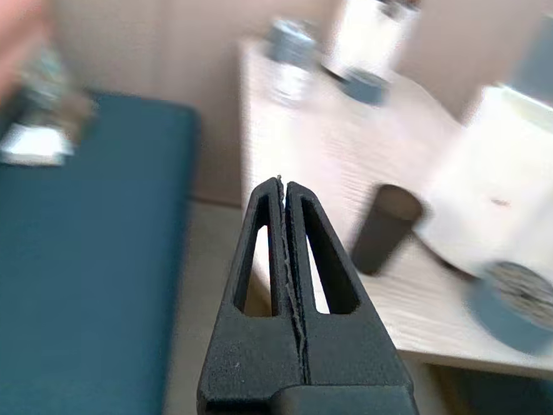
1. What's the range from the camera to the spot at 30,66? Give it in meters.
0.969 m.
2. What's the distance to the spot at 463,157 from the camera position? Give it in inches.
Its depth is about 23.7 in.
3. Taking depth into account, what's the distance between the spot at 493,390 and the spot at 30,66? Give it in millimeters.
That's roughly 1438 mm.
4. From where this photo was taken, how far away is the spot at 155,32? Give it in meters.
1.339 m or so.
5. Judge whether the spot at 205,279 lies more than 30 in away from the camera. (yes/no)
yes
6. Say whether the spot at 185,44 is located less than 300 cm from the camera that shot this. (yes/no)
yes
